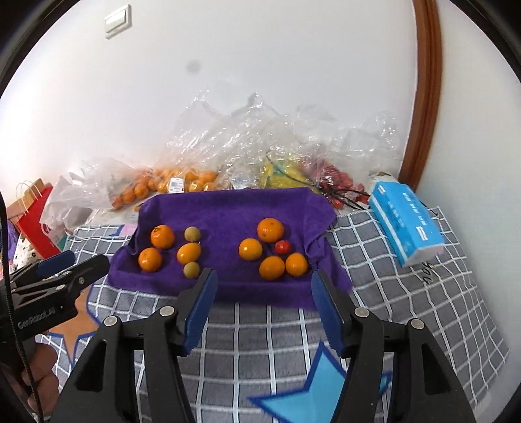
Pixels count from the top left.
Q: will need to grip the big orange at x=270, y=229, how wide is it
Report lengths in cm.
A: 4.2
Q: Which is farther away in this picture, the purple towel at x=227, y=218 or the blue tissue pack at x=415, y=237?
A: purple towel
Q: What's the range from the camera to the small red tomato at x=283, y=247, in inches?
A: 11.7
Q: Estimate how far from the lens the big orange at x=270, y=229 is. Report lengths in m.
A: 0.314
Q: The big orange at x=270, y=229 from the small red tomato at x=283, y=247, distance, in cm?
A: 3.5
